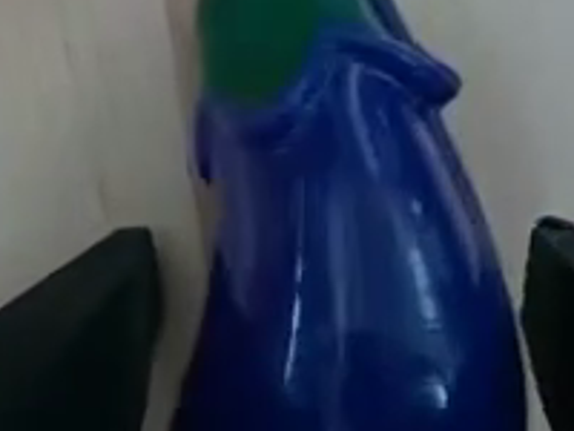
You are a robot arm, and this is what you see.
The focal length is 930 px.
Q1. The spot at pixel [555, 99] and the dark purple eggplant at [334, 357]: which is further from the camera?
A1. spot at pixel [555, 99]

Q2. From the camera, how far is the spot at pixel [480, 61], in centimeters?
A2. 11.6

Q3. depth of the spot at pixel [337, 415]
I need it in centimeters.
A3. 8.6

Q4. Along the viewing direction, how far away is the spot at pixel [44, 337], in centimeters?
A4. 7.8

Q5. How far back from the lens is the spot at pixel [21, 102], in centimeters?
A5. 10.6

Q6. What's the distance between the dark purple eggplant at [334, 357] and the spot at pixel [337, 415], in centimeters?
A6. 0.5

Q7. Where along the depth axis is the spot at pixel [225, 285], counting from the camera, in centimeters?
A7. 9.0

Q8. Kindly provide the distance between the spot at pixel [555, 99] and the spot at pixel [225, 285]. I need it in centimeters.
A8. 5.2

